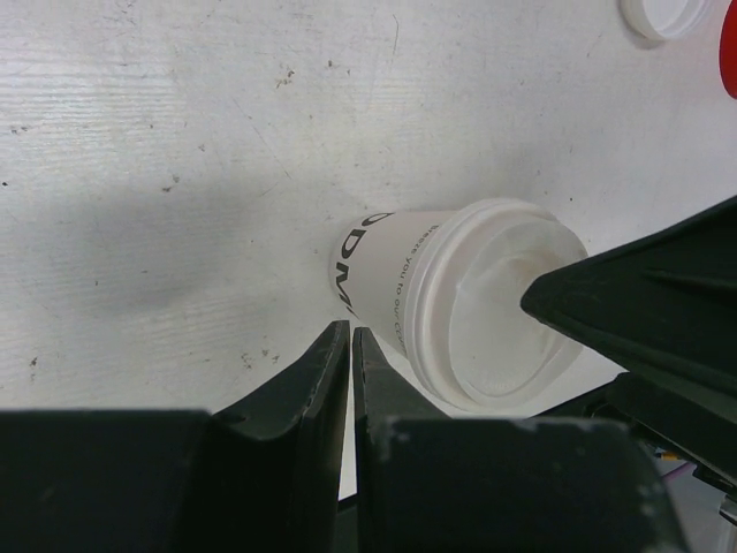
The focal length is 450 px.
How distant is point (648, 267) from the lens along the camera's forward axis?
119mm

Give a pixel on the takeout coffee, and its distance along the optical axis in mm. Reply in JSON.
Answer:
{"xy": [462, 305], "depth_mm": 164}

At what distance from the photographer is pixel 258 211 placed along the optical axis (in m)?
0.237

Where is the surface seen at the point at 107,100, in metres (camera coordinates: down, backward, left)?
(-0.079, -0.195, 0.112)

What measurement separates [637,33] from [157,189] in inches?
14.78

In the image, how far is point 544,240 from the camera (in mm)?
172

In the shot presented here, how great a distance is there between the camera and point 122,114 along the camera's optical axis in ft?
0.652

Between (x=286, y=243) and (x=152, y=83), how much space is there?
9.8 cm

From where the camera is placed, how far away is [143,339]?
0.730ft

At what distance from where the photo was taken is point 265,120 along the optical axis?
0.752 feet

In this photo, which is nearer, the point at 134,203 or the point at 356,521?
the point at 134,203

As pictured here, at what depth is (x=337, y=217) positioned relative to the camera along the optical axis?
0.855 ft

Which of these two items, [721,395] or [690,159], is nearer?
[721,395]

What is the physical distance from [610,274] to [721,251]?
0.083ft

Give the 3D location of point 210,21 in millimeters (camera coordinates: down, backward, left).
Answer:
(-121, -208, 72)

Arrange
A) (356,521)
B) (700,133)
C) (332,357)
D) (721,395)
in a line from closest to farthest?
(721,395) → (332,357) → (356,521) → (700,133)

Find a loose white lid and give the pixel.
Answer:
[662,15]

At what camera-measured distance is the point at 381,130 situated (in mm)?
263

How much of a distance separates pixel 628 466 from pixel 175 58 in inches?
9.14
